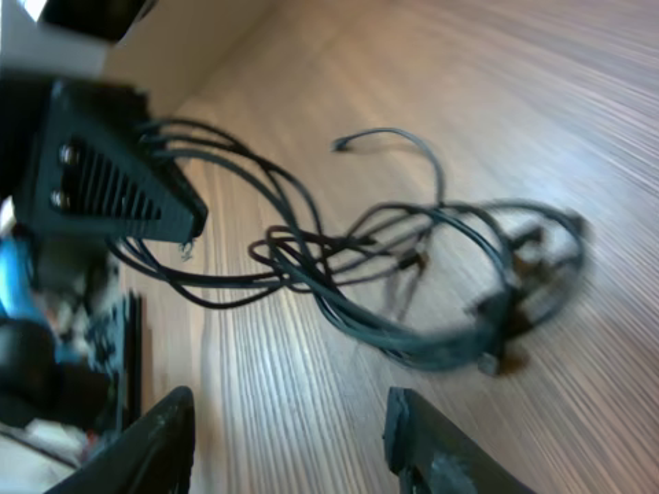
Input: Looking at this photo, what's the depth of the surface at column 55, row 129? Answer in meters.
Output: 0.173m.
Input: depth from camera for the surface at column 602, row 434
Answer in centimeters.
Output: 21.7cm.
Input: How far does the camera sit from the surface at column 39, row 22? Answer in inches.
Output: 6.7in.
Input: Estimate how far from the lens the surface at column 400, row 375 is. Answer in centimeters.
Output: 29.4cm.
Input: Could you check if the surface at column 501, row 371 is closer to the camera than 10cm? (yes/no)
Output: No.
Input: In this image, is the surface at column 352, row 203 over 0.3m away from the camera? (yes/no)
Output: Yes.
